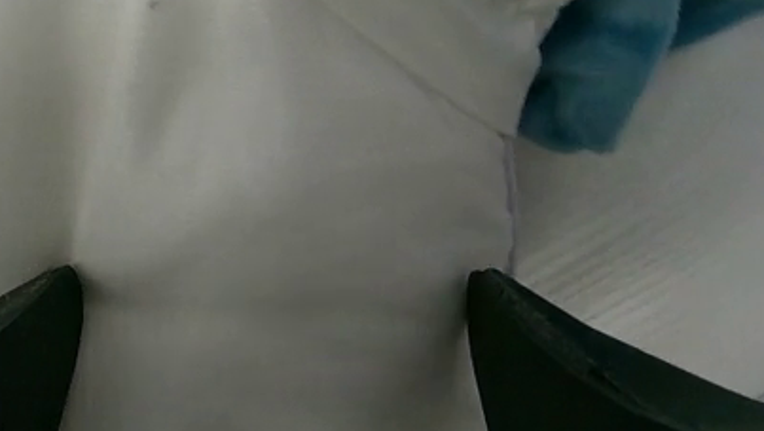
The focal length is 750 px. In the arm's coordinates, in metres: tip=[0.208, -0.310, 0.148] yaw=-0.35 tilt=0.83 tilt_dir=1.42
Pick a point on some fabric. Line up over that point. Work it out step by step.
Fabric: pixel (42, 6)
Going straight down, the gripper lands at: (273, 280)
Error right in the image ≈ -0.046 m
Error up in the image ≈ 0.053 m
Image right, in the arm's axes = (cos(yaw), sin(yaw)) = (cos(-0.35), sin(-0.35)) = (0.939, -0.343)
Image up, in the arm's axes = (-sin(yaw), cos(yaw)) = (0.343, 0.939)
Move = error right * image right + error up * image up = -0.046 * (0.939, -0.343) + 0.053 * (0.343, 0.939) = (-0.025, 0.066) m
New position = tip + move = (0.208, -0.310) + (-0.025, 0.066) = (0.183, -0.244) m
Distance to move = sqrt((-0.025)^2 + 0.066^2) = 0.071 m
Already lined up (within 0.02 m)? 0.071 >= 0.02, so no
